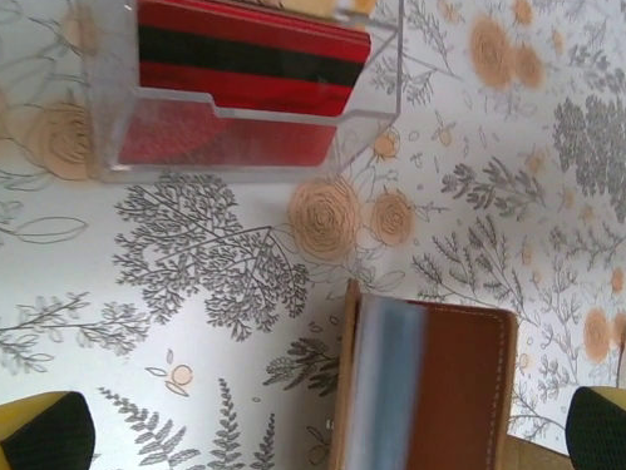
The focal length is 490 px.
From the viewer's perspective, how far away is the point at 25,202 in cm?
15.6

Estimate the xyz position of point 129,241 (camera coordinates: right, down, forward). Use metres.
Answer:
(-0.065, 0.002, 0.173)

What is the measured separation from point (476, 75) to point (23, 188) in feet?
0.826

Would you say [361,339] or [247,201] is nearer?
[361,339]

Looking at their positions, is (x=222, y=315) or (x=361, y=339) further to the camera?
(x=222, y=315)

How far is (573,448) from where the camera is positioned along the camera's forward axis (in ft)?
0.298

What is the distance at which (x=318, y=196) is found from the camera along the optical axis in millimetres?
222

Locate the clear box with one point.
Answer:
(242, 57)

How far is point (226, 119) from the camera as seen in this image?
0.505 ft

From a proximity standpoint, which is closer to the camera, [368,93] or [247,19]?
[247,19]

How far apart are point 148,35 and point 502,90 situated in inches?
9.59

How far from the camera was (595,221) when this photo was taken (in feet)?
1.217

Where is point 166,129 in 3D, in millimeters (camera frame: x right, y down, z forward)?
(-45, -32, 149)

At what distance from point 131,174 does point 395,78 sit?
14.8 cm

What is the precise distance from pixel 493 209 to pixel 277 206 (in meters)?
0.153

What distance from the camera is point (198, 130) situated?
0.155 metres

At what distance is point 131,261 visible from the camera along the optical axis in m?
0.173

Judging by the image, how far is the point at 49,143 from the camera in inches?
6.33
